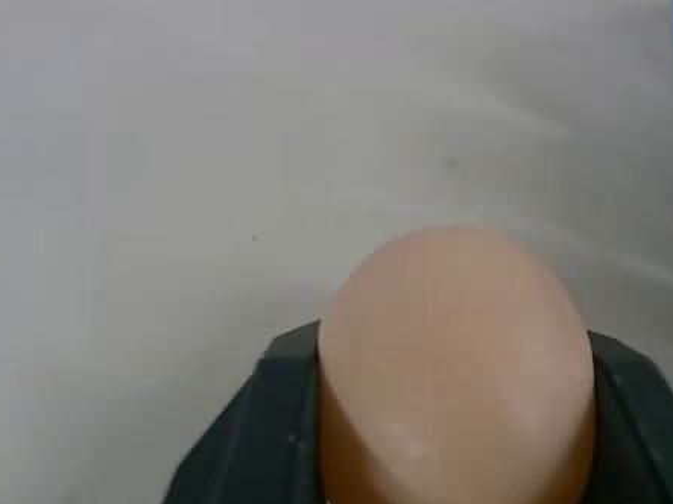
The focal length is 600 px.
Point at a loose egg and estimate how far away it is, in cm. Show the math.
Location: (456, 401)
Edge pixels: (321, 410), (595, 406)
Apparent span = √((595 - 321)² + (410 - 406)²) = 274 px
Physical span ≈ 3.4 cm
Distance = focal length × physical span / apparent span = 600 × 3.4 / 274 = 7.4 cm
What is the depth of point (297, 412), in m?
0.067
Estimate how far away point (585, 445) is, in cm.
7.3
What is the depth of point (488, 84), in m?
0.167
